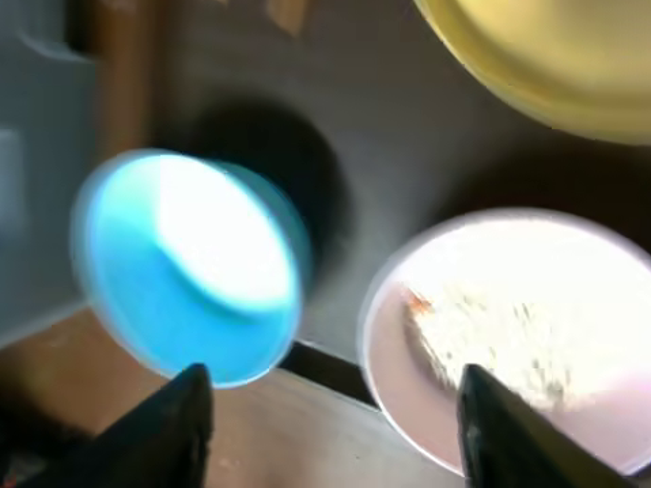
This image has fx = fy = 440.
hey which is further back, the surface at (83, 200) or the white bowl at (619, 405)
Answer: The farther one is the surface at (83, 200).
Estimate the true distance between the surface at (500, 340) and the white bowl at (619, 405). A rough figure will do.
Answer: Just about 5cm.
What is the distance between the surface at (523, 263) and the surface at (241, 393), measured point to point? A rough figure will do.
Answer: Around 19cm, point to point.
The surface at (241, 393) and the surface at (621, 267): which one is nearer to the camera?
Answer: Should be the surface at (621, 267).
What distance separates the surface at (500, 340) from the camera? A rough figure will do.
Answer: 21cm, roughly.
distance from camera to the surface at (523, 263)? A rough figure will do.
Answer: 19cm from the camera.
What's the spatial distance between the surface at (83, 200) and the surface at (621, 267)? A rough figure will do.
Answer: The distance is about 27cm.
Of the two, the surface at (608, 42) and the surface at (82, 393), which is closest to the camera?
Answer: The surface at (608, 42) is closer to the camera.
